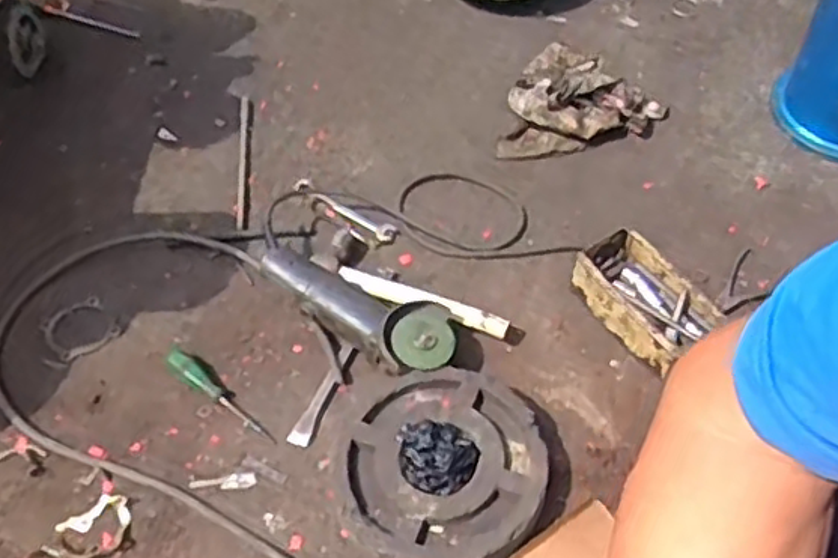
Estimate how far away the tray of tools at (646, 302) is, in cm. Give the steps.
Edges: (588, 248), (689, 349)
Physical span across the line of sight ≈ 19.6 cm
Span in the image = √((689 - 588)² + (349 - 248)²) = 143 px
Focal length ≈ 840 px
Depth = focal length · physical span / span in the image = 840 · 19.6 / 143 = 115.1 cm
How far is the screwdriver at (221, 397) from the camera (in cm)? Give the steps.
Edges: (166, 362), (274, 439)
Physical span across the line of sight ≈ 16.8 cm
Span in the image = √((274 - 166)² + (439 - 362)²) = 133 px
Depth = focal length · physical span / span in the image = 840 · 16.8 / 133 = 106.1 cm
